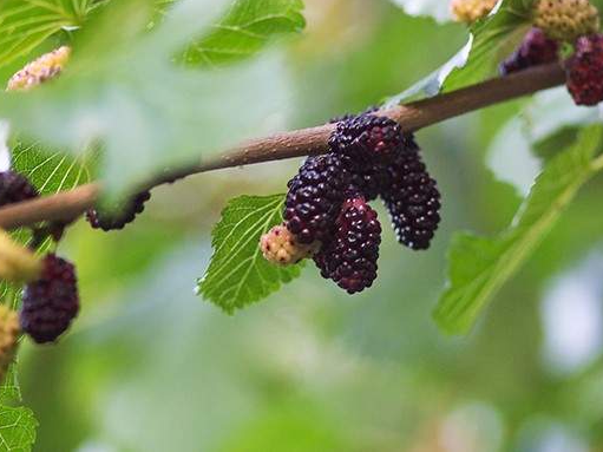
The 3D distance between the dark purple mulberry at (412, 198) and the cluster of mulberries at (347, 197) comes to 0.019 m.
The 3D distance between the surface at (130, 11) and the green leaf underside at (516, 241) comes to 0.159 m.
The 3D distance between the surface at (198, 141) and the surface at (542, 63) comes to 0.137 m.
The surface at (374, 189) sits 0.363 m from the camera.
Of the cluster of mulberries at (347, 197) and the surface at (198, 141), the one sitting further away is the cluster of mulberries at (347, 197).
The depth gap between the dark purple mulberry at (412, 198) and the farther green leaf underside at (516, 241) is 0.067 m.
